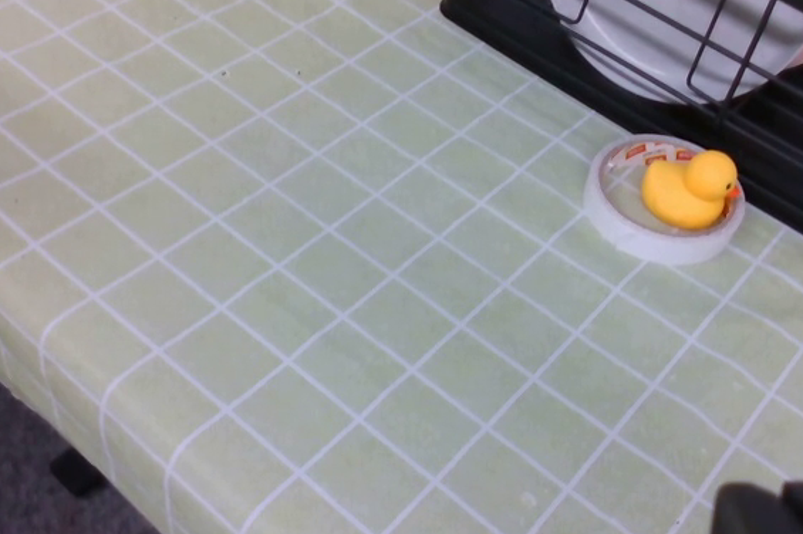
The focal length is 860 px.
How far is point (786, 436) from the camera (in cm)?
44.4
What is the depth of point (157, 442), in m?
0.401
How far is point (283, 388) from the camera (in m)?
0.421
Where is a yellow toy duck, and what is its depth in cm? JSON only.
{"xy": [685, 193], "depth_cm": 51.0}
